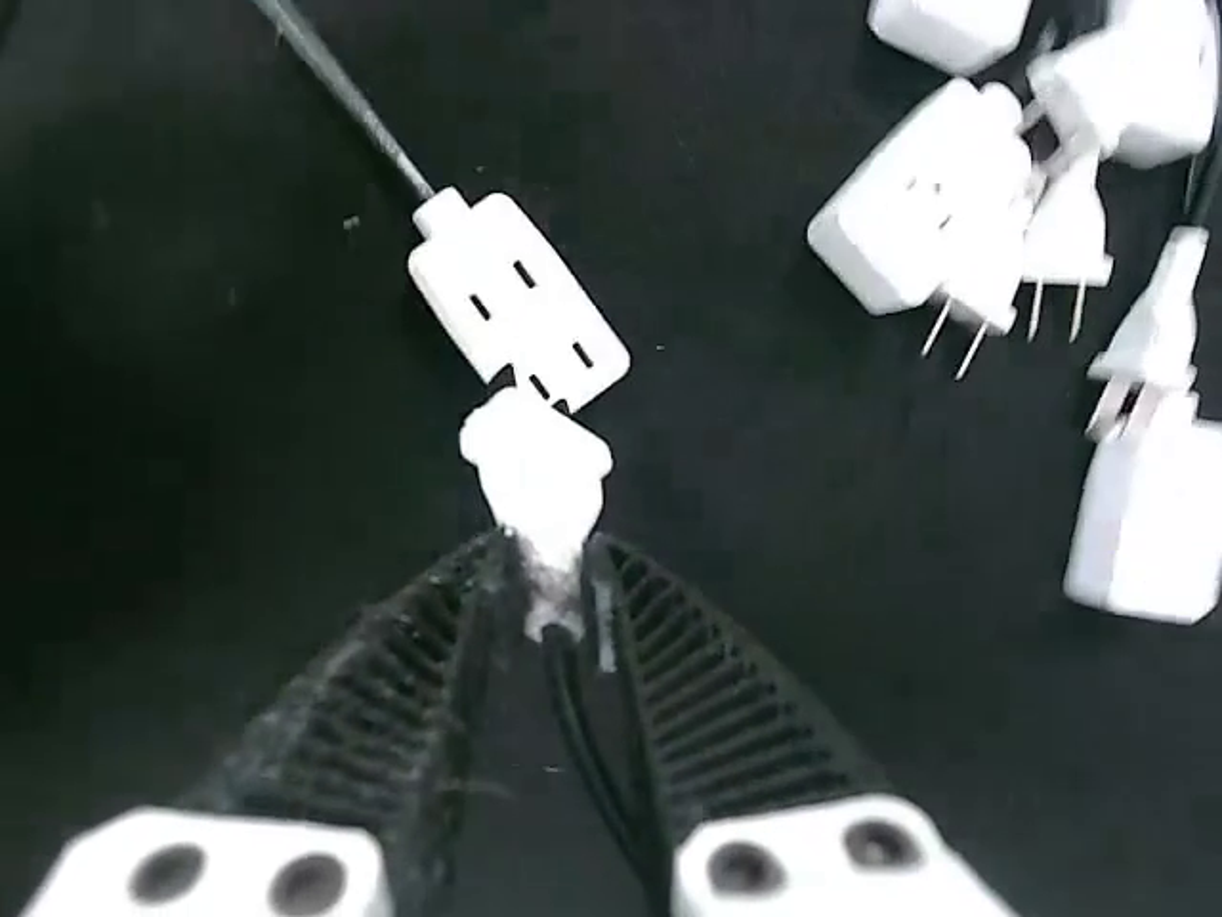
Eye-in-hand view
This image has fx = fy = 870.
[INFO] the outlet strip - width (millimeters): 30
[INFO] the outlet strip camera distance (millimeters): 191
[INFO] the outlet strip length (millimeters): 57
